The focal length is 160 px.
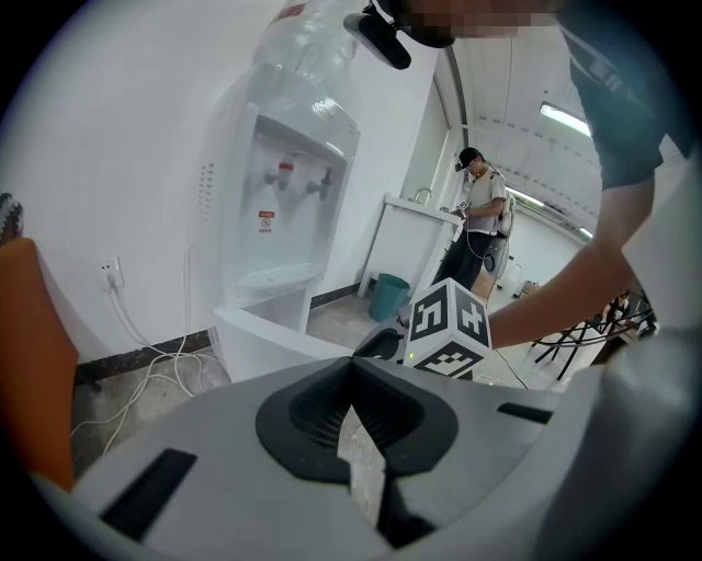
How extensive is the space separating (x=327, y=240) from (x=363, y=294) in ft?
3.016

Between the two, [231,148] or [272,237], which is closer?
[231,148]

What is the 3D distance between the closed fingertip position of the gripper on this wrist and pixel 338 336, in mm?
797

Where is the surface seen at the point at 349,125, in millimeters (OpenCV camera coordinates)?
(1, -349, 305)

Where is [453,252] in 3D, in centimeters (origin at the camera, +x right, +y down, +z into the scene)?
(94.6, -21.4, 135.0)

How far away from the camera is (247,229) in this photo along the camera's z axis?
0.906ft

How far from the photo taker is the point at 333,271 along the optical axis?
100.4cm

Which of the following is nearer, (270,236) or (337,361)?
(337,361)

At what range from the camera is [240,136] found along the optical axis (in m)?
0.170

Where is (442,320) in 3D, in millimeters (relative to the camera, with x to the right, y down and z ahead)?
(82, 39, 132)

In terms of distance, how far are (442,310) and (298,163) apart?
1.187 ft

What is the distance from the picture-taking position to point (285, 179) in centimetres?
24.8

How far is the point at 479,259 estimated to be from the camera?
3.843 feet

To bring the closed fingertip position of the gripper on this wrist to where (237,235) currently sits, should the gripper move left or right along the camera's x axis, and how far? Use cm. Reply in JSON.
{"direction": "left", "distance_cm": 19.2}

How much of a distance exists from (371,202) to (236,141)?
2.939ft

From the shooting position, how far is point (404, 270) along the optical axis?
3.692ft

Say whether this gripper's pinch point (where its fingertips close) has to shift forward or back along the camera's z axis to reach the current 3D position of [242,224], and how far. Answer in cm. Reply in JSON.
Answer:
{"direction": "forward", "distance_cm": 15.5}

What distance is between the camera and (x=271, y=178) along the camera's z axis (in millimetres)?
268

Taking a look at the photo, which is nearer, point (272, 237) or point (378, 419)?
point (378, 419)

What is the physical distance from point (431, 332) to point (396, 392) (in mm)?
89

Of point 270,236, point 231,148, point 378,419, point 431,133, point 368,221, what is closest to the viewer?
point 378,419

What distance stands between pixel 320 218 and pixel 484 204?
1.367 meters

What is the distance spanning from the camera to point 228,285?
0.261 m

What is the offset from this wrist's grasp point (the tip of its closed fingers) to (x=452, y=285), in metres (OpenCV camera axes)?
(0.093, -0.044, 0.037)

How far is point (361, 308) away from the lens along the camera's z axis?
1.173 m

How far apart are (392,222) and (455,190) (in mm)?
3396

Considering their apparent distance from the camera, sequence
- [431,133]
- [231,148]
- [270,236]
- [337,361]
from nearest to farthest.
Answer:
[337,361] < [231,148] < [270,236] < [431,133]
